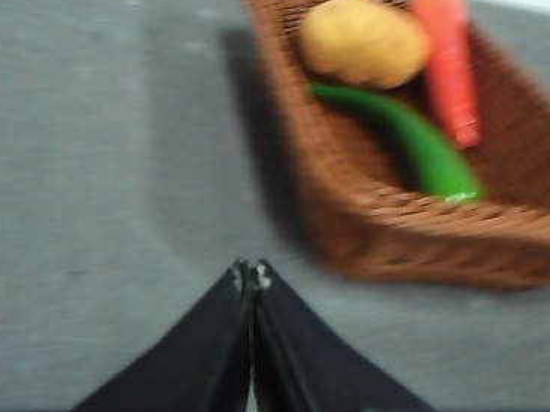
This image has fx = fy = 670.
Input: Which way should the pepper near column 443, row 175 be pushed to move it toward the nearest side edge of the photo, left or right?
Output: Right.
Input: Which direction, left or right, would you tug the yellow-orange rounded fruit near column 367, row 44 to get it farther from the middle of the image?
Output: Right.
